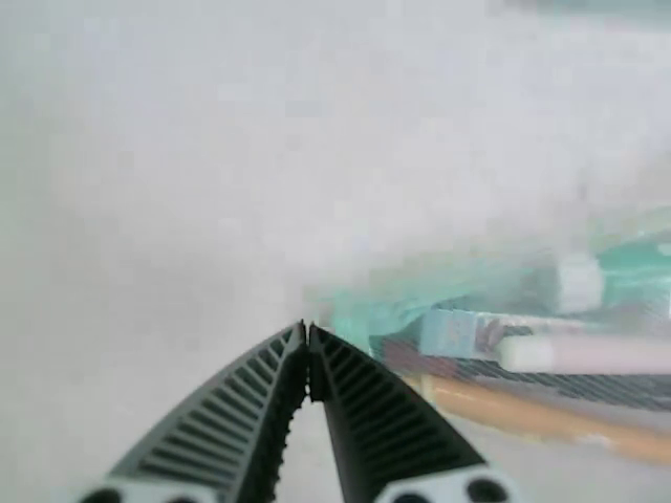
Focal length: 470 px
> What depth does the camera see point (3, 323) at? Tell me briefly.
The z-distance from the camera to point (3, 323) is 6.8 inches.
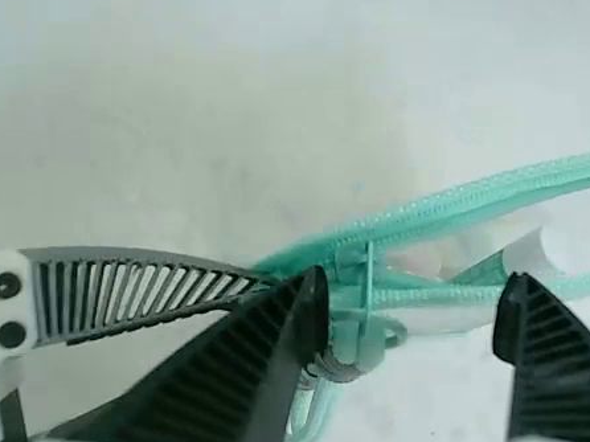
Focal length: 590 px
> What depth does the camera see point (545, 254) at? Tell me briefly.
The z-distance from the camera to point (545, 254) is 10.1 inches.
